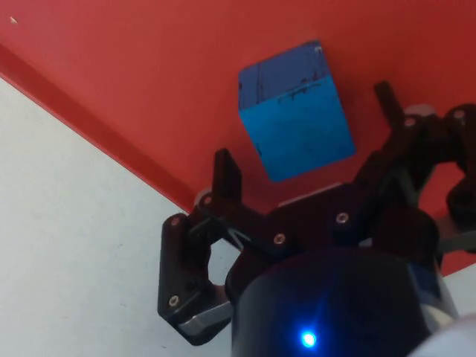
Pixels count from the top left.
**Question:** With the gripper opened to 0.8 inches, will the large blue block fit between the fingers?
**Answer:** No.

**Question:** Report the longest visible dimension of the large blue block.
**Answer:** 2.7 inches.

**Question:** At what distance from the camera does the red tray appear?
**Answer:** 10.7 inches.

